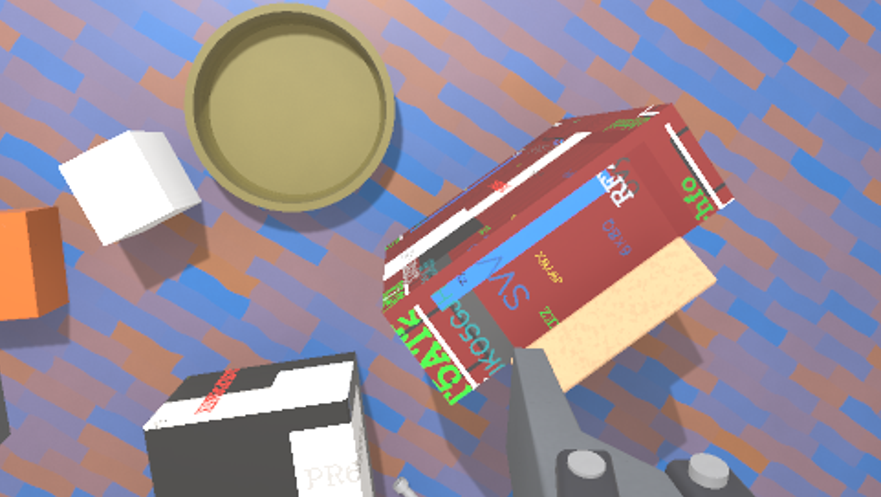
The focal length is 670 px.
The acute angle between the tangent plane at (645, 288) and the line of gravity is 65°.
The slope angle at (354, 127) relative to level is 0°.
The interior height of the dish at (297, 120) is 13 mm.
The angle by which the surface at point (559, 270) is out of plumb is 90°.
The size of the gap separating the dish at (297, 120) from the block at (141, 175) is 12 mm.
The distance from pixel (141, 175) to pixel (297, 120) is 63 mm.
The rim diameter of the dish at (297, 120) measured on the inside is 73 mm.
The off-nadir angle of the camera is 10°.
